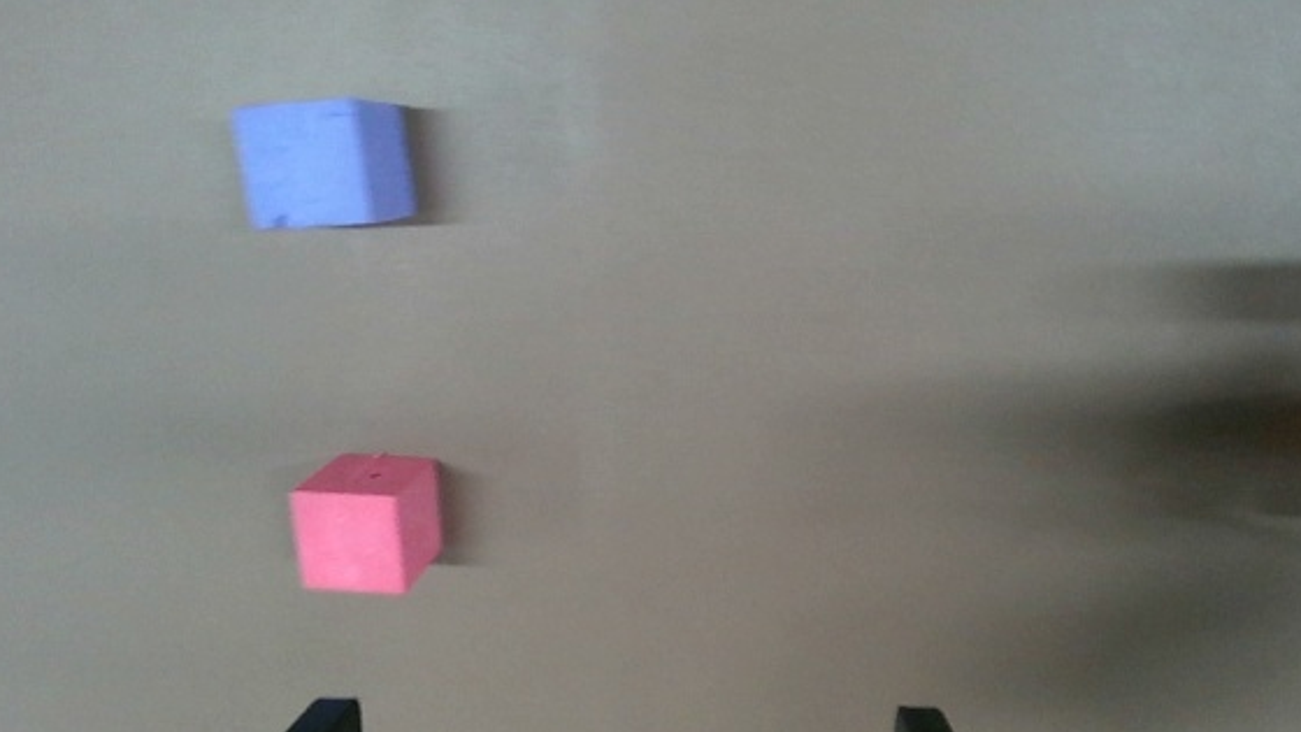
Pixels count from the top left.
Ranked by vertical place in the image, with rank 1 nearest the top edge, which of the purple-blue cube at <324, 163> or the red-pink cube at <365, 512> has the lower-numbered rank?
the purple-blue cube
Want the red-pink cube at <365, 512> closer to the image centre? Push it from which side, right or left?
left
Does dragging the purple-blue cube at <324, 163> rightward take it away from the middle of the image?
no
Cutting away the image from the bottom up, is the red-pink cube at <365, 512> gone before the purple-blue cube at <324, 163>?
yes
